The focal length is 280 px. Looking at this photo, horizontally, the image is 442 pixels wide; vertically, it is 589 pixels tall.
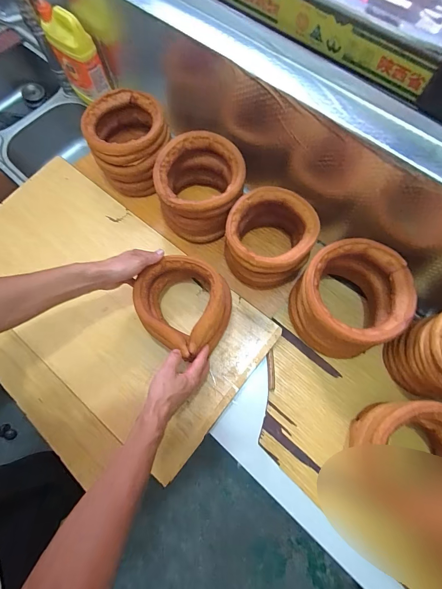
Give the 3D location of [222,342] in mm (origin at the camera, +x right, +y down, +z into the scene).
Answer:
(3, 111, 656)

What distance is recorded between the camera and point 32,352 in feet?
2.178

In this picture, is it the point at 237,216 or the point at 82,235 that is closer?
the point at 237,216

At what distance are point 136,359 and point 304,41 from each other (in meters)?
0.691

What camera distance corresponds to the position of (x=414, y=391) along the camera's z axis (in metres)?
0.580

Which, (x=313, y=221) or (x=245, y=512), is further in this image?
(x=245, y=512)

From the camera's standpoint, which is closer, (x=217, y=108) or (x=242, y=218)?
(x=242, y=218)

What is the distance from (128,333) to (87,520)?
37.5 centimetres

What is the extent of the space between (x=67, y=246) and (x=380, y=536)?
3.021ft

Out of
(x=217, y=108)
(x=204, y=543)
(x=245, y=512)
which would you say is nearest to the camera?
(x=217, y=108)

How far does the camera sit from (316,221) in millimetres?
598

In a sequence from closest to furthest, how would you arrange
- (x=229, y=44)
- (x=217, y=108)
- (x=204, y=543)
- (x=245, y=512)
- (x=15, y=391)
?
(x=229, y=44) < (x=15, y=391) < (x=217, y=108) < (x=204, y=543) < (x=245, y=512)

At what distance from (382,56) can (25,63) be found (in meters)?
1.556

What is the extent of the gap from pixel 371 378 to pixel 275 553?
1097 millimetres

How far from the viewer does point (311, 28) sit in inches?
18.69

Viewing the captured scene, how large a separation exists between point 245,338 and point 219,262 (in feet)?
0.691

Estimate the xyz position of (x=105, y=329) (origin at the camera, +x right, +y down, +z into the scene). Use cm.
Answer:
(-27.3, 8.2, 67.4)

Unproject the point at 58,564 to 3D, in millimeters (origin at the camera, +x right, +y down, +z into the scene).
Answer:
(-176, 292, 308)

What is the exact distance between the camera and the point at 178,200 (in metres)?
0.604

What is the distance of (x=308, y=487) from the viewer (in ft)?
1.857

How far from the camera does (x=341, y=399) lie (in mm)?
613

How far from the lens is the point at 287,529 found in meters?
1.234

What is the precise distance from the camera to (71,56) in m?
0.761
